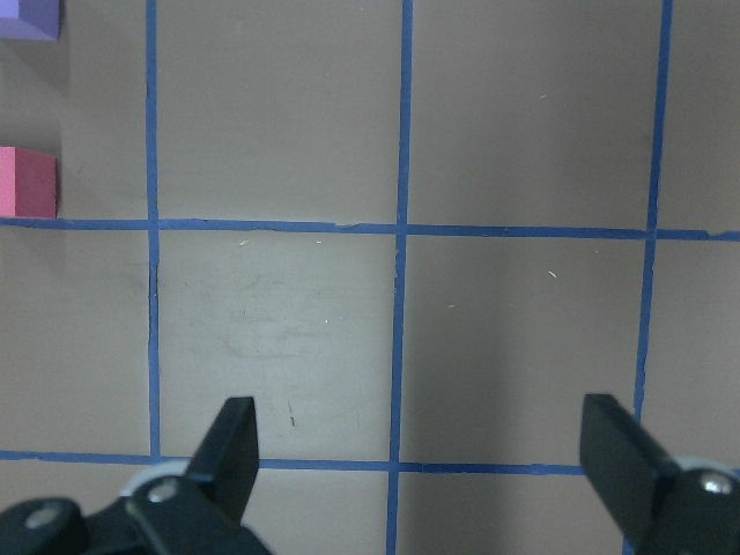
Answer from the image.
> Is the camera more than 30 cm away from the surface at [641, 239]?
Yes.
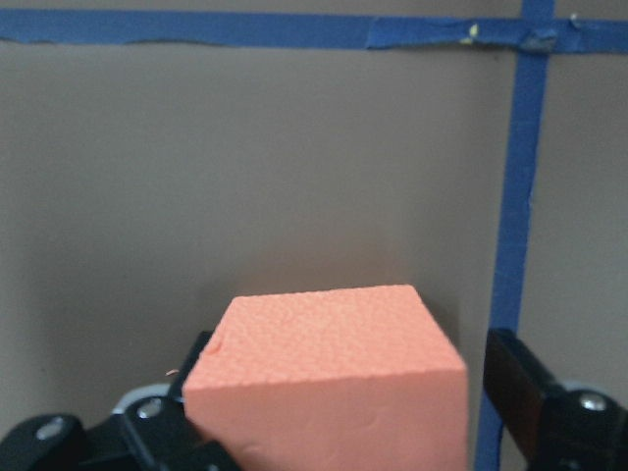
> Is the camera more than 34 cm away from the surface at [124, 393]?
No.
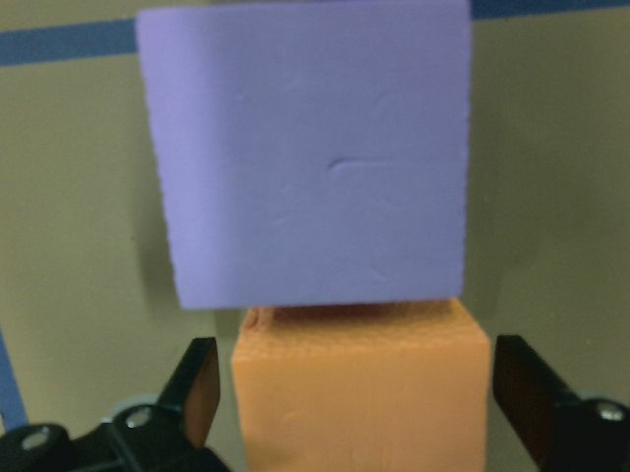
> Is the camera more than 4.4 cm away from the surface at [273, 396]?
Yes.
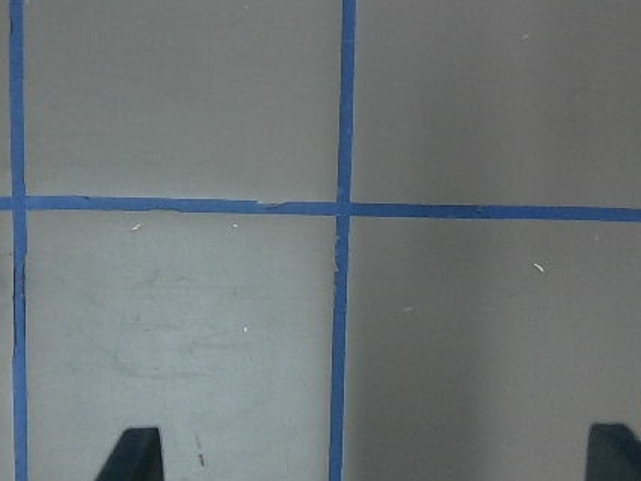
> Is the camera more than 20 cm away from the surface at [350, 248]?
Yes.
